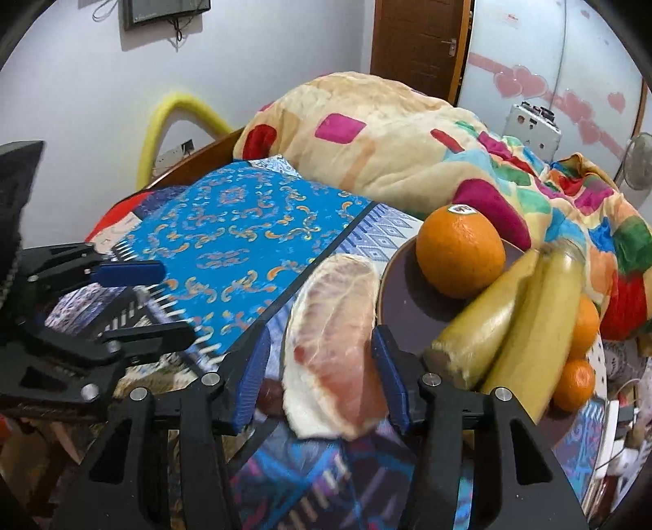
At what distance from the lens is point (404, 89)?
67.2 centimetres

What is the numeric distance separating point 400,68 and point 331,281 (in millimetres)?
2664

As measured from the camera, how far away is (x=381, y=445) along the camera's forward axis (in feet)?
0.353

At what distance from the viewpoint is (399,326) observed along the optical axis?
0.144m

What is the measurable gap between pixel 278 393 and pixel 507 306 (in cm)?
13.0

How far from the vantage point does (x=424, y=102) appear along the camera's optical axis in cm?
63.8

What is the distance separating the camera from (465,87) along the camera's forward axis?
1.213m

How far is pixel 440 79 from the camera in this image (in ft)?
5.329

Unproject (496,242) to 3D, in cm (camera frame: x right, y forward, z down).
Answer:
(11.6, 13.4, -1.8)

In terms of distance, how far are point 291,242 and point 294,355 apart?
10.4 cm

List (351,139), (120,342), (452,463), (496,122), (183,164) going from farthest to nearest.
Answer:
(496,122), (183,164), (351,139), (120,342), (452,463)

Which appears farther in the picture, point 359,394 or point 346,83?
point 346,83

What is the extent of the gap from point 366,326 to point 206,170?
59.3 centimetres

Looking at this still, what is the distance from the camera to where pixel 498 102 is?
1.127 meters

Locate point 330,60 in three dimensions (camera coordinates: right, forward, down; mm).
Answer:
(101, 1561, -1748)

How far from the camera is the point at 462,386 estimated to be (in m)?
0.099

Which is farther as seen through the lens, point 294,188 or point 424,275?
point 294,188

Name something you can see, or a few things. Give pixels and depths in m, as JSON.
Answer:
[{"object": "yellow tube", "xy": [160, 113], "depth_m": 0.782}, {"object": "peeled pomelo wedge", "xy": [334, 338], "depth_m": 0.133}, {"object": "dark plate", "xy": [404, 310], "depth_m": 0.153}]
